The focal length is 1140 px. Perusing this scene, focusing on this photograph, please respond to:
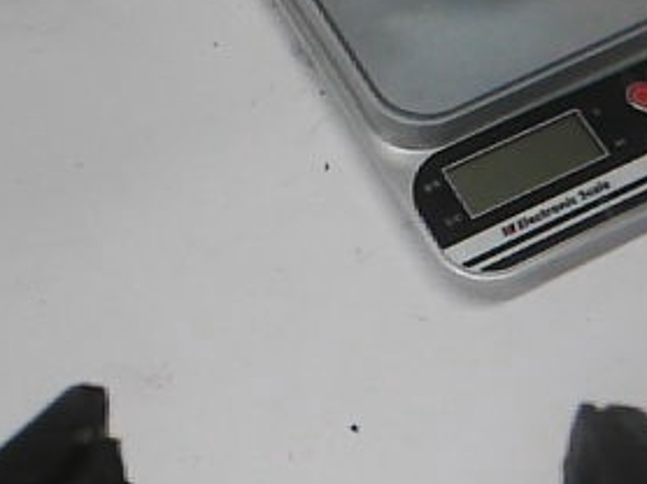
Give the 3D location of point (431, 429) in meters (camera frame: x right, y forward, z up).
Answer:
(0.034, 0.361, -0.059)

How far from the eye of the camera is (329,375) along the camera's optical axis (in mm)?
370

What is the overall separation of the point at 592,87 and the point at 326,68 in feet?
0.304

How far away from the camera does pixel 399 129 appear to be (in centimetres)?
37.4

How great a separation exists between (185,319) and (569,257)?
0.429ft

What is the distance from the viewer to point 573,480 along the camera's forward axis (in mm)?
120

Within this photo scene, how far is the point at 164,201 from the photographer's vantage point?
0.400m

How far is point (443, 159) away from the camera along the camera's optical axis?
0.380m

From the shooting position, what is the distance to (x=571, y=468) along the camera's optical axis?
0.120 meters

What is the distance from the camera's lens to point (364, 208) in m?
0.398

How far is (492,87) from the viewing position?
377 mm

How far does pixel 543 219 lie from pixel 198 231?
11.7 centimetres

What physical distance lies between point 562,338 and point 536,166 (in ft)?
0.190

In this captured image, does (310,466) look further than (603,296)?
No

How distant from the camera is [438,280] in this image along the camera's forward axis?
38.5 centimetres

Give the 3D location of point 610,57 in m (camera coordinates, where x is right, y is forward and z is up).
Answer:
(0.100, 0.391, 0.064)

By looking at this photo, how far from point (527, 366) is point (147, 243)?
13.4 cm

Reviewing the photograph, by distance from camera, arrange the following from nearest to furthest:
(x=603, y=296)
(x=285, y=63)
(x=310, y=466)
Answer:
1. (x=310, y=466)
2. (x=603, y=296)
3. (x=285, y=63)

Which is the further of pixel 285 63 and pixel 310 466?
pixel 285 63

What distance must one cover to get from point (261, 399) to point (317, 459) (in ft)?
0.088

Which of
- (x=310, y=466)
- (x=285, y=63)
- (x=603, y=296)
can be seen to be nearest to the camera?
(x=310, y=466)

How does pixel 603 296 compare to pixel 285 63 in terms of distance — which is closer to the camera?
pixel 603 296

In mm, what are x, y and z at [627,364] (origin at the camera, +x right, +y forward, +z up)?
(99, 370, -40)
